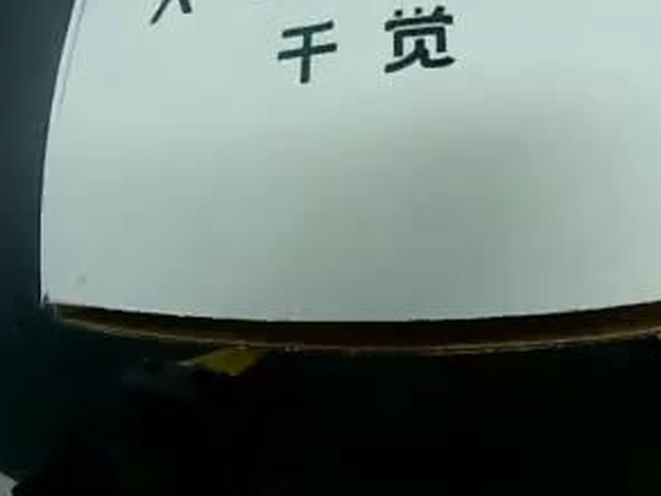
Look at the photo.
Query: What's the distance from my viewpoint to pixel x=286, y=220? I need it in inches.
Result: 3.5 inches
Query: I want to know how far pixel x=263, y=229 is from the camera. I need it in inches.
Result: 3.6 inches
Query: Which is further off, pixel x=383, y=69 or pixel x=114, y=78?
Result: pixel x=114, y=78
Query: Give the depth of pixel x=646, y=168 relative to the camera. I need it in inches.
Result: 2.7 inches
